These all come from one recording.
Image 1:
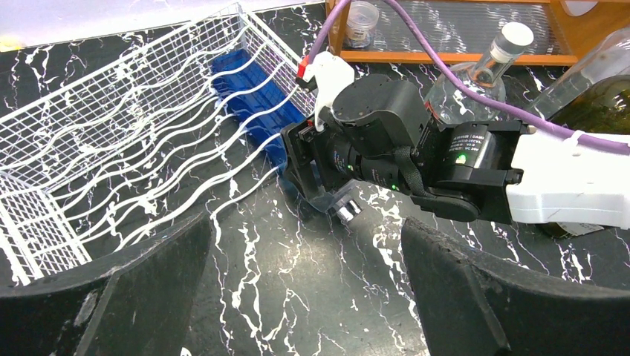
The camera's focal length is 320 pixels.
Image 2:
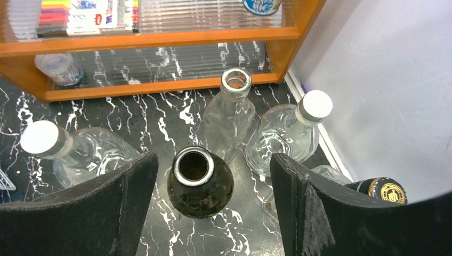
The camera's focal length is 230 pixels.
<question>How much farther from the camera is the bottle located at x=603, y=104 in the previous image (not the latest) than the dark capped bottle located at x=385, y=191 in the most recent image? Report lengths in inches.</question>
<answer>7.5</answer>
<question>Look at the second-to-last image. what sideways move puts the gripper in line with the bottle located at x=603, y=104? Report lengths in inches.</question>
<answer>13.3 to the right</answer>
